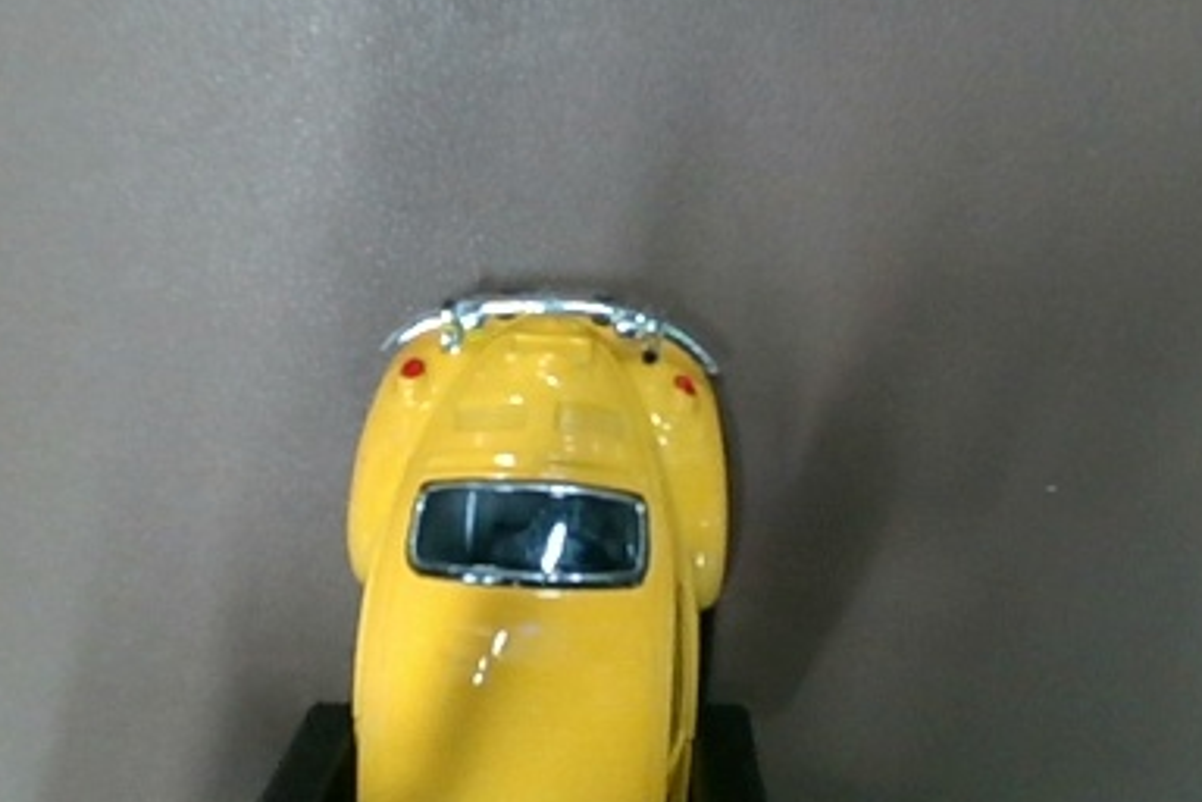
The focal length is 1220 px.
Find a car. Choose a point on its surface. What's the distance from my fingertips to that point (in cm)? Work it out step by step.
Where the fingertips would meet: at (525, 773), depth ≈ 16.4 cm
Car: at (539, 496), depth ≈ 13.6 cm
Ahead = object depth - fingertip depth = 13.6 - 16.4 = -2.8 cm
Right of the fingertips ≈ 0.3 cm
Down from the fingertips ≈ -4.2 cm
Total distance = √(ahead² + right² + down²) = √((-2.8)² + 0.3² + (-4.2)²) = 5.1 cm
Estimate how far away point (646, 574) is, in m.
0.14
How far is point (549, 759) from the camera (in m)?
0.13
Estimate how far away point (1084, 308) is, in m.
0.15
